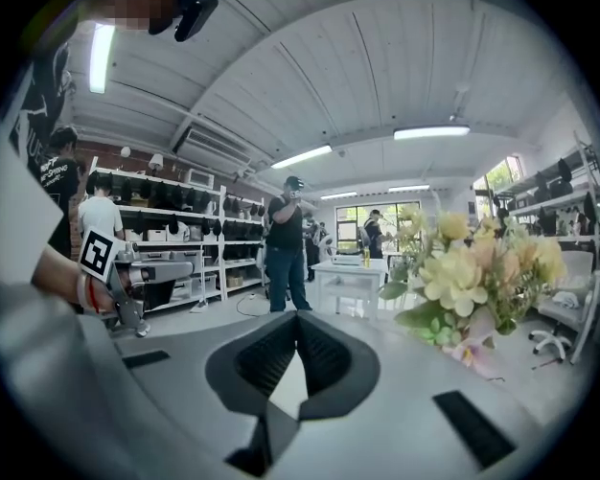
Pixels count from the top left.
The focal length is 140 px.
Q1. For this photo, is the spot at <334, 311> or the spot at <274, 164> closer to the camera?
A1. spot at <334, 311>

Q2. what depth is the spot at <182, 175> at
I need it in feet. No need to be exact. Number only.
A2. 6

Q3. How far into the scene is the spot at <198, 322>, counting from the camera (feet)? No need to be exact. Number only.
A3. 5

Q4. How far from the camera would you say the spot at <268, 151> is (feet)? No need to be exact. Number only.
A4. 9

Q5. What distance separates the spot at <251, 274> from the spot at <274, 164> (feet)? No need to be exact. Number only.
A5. 9

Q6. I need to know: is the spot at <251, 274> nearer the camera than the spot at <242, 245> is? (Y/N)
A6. N.

